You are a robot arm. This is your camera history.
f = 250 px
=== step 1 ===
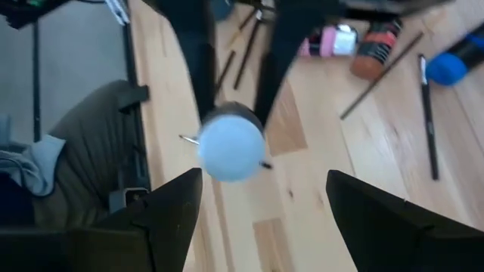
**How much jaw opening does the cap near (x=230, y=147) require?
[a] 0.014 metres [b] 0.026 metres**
[b]

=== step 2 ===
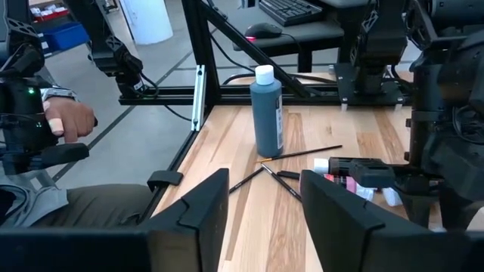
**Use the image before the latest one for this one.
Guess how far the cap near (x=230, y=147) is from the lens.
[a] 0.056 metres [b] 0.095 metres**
[b]

